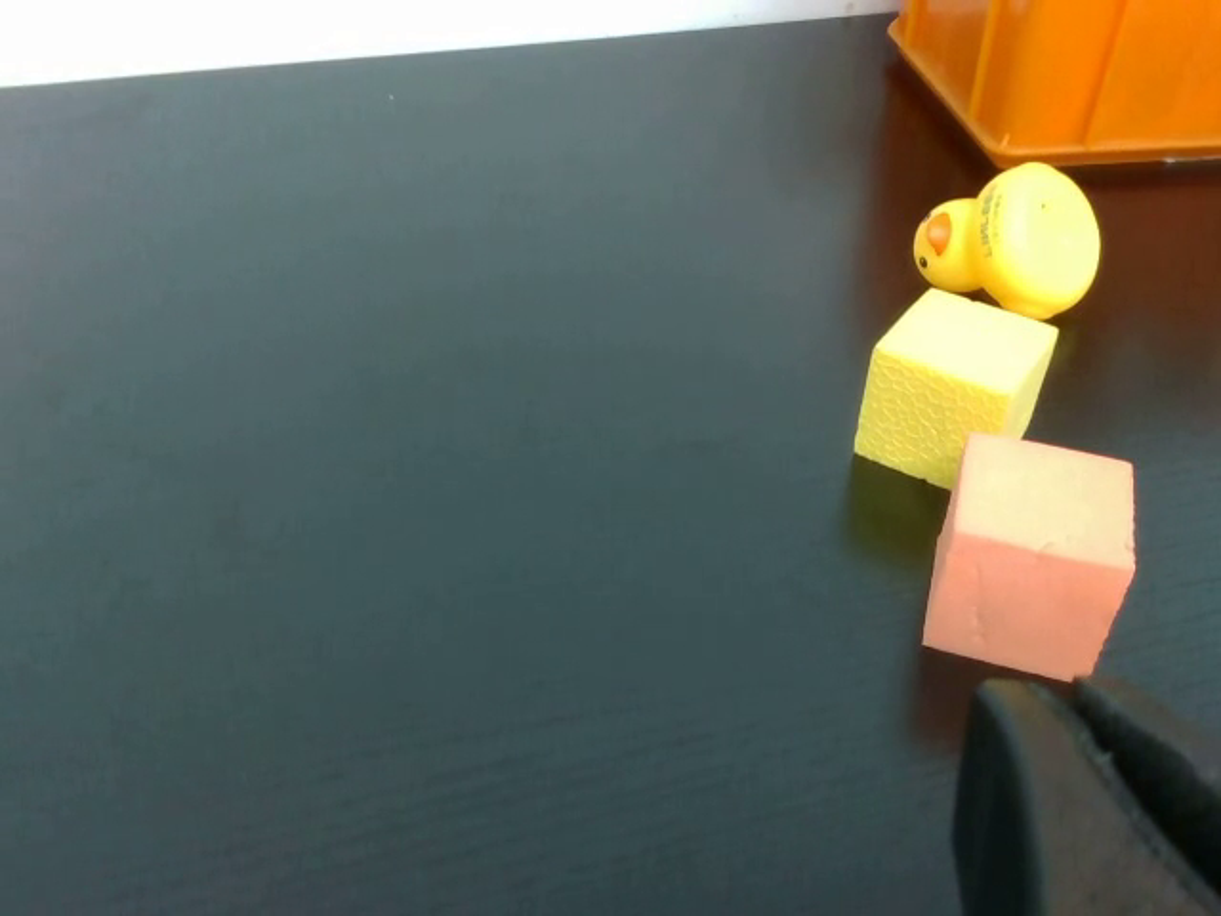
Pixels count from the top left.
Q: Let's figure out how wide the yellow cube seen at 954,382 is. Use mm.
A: 43 mm.
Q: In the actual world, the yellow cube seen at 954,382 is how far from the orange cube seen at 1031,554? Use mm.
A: 56 mm.
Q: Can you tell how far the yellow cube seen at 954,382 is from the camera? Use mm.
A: 267 mm.
